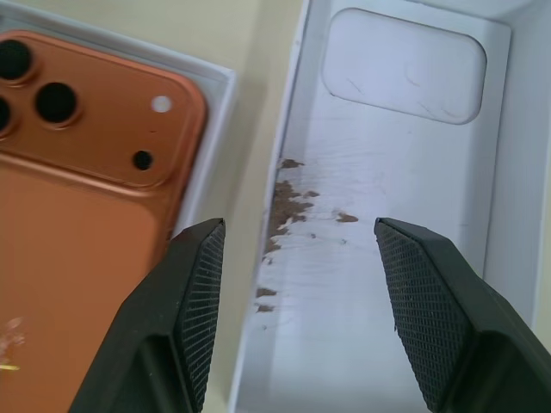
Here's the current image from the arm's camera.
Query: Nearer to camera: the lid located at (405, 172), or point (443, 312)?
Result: Point (443, 312).
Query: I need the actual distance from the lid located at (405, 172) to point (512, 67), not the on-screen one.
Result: 6.9 centimeters.
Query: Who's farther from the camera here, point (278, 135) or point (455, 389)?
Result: Point (278, 135).
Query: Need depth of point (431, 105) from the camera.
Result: 14.6 centimeters.
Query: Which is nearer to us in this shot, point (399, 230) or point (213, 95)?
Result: Point (399, 230).
